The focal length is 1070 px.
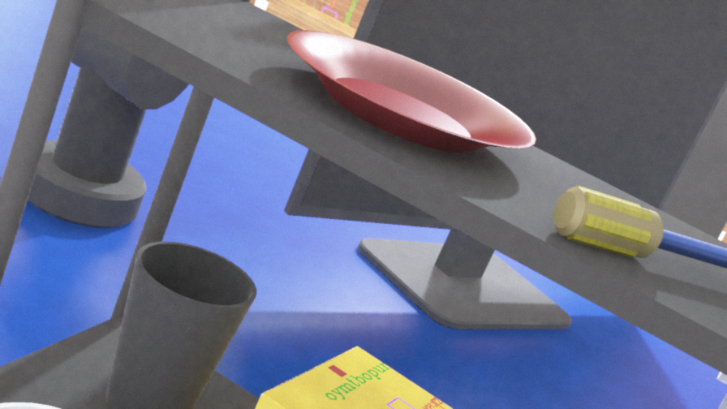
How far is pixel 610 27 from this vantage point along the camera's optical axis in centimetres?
110.1

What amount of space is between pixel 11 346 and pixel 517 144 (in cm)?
39.3

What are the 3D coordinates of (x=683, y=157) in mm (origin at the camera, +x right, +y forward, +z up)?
(390, 1302, 58)

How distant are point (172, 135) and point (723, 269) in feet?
2.681

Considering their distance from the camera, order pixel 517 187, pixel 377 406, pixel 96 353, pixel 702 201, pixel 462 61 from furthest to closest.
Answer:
pixel 702 201
pixel 462 61
pixel 96 353
pixel 377 406
pixel 517 187

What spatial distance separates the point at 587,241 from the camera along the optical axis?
1.667 feet

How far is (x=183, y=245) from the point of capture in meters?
0.714

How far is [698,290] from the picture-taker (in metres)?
0.520

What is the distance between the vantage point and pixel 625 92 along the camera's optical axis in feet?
3.843

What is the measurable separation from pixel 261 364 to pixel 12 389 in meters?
0.230

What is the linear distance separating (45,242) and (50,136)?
0.244 m

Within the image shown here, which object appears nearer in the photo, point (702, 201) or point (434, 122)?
point (434, 122)

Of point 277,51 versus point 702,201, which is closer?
point 277,51

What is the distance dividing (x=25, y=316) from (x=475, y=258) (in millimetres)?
545

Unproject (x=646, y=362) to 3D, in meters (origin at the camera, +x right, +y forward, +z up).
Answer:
(0.317, 1.197, -0.177)

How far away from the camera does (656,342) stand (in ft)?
4.160

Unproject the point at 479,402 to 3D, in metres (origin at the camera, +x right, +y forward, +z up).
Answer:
(0.103, 0.947, -0.176)

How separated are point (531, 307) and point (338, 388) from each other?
55.4cm

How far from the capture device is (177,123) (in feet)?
4.303

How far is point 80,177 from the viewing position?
0.961m

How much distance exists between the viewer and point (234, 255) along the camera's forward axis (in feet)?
3.374

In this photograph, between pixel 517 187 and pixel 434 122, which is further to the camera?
pixel 434 122

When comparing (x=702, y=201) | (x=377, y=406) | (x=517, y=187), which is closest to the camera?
(x=517, y=187)
